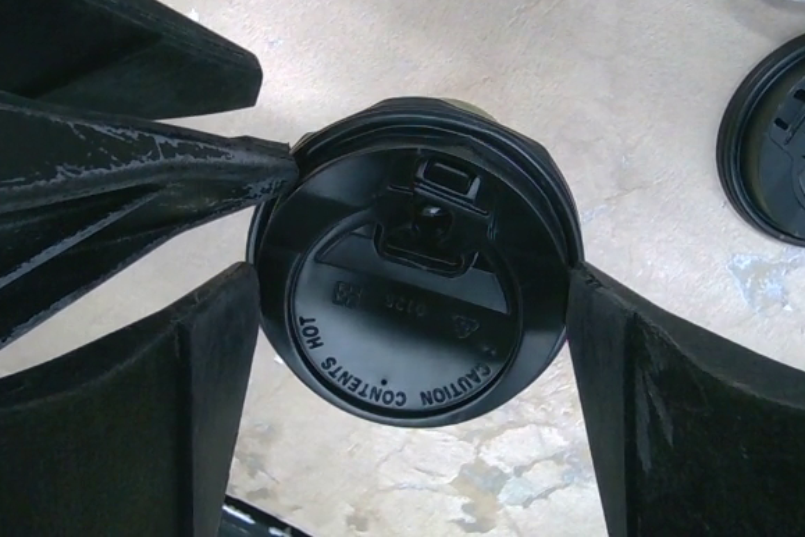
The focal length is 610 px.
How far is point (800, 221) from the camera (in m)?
0.24
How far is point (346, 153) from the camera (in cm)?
14.0
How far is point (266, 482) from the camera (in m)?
0.33
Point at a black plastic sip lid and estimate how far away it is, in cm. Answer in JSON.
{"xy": [413, 252], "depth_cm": 14.7}
